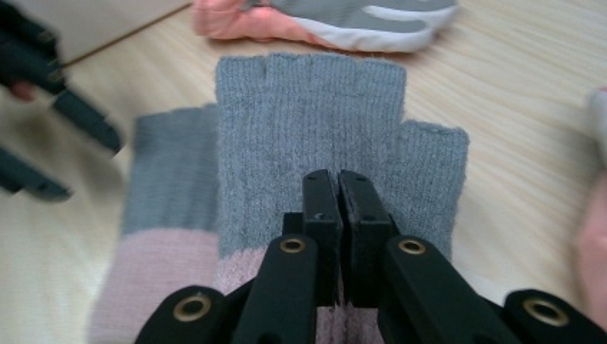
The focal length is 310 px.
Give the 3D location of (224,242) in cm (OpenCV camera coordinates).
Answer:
(-2.9, 2.7, 11.6)

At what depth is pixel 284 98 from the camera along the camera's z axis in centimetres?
14.1

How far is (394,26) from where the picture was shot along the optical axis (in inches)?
8.86

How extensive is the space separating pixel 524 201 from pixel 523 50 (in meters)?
0.134

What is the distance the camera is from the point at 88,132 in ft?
0.584

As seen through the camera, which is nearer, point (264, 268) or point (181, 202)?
point (264, 268)

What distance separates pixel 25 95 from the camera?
0.207 metres

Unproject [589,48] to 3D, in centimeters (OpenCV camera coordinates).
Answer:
(21.5, -9.3, 23.3)

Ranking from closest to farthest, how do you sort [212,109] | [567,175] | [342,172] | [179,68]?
[342,172], [567,175], [212,109], [179,68]

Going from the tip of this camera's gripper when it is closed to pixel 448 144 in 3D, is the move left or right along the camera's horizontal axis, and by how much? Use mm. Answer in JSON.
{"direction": "right", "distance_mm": 51}

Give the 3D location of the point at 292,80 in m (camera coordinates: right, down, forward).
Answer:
(-0.005, -0.042, 0.145)

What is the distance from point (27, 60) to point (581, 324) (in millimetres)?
236

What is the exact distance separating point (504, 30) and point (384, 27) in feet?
0.360

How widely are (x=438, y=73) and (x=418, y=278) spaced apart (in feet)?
0.701

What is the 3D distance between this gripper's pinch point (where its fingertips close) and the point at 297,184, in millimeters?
14

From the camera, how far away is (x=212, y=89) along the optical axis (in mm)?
243

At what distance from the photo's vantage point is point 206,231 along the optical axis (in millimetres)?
182

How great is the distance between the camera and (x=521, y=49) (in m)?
0.239

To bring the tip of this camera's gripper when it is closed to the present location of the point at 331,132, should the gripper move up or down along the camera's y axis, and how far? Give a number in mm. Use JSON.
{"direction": "up", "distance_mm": 23}

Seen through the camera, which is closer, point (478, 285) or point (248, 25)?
point (478, 285)

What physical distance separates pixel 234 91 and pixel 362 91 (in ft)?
0.198

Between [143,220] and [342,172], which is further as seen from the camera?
[143,220]

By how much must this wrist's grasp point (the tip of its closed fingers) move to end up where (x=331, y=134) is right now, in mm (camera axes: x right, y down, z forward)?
(3, -23, 20)

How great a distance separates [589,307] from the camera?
14.6cm

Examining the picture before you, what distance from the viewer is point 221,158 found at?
13.6cm

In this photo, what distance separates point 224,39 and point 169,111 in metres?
0.087

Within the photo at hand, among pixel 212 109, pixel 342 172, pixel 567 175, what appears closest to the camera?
pixel 342 172
